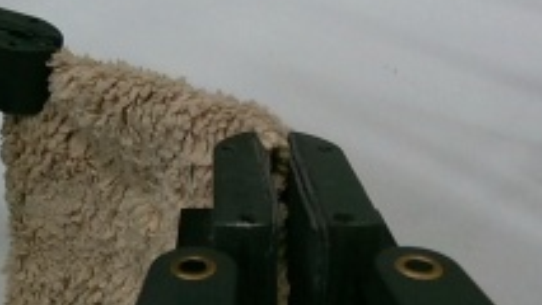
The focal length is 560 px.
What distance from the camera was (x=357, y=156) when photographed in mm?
268

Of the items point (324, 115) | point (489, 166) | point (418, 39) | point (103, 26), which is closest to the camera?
point (489, 166)

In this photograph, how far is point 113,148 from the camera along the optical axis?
16.2 centimetres

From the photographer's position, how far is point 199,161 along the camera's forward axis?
139 millimetres

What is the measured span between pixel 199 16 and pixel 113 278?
24.9 cm

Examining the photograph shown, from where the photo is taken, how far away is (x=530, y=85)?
277 mm

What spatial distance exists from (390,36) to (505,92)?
76 mm

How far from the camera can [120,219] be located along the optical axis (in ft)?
0.55

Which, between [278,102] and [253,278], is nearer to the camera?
[253,278]

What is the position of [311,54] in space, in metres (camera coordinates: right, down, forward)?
(0.023, -0.058, 0.329)

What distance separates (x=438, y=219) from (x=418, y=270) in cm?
17.2

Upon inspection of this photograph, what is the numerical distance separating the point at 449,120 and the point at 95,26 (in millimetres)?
267

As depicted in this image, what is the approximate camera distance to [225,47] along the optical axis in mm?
352

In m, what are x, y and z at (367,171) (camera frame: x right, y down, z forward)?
(0.044, 0.009, 0.260)

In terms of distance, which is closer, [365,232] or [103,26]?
[365,232]

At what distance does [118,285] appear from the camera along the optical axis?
6.89 inches

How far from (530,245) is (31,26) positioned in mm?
197

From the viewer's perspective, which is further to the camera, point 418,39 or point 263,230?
point 418,39

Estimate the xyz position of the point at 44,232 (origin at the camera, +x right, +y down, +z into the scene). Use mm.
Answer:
(-76, 27, 181)

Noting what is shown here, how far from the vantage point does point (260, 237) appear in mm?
75

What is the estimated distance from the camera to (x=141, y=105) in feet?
0.50

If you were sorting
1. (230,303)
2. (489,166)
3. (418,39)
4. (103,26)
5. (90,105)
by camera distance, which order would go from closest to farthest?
(230,303)
(90,105)
(489,166)
(418,39)
(103,26)
